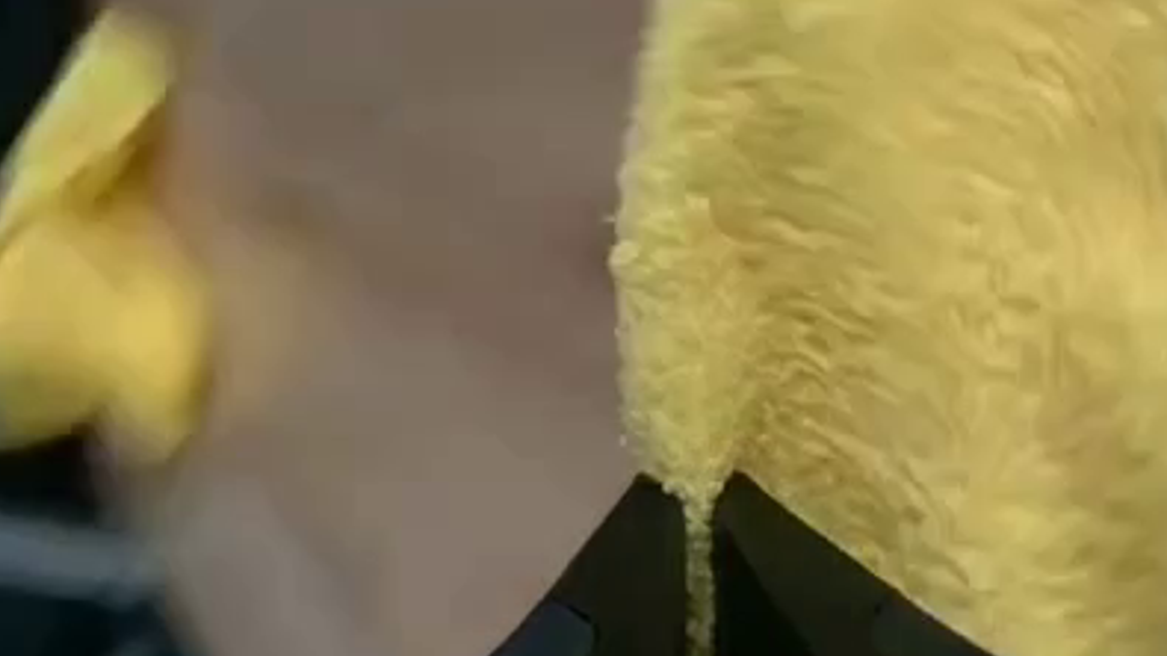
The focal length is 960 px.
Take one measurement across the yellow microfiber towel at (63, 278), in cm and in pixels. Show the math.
Physical span ≈ 16.5 cm
Opposite edges: (63, 72), (63, 432)
Apparent span = 432 - 72 = 360 px
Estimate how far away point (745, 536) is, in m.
0.087
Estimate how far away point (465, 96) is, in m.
0.230
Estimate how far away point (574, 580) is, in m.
0.078
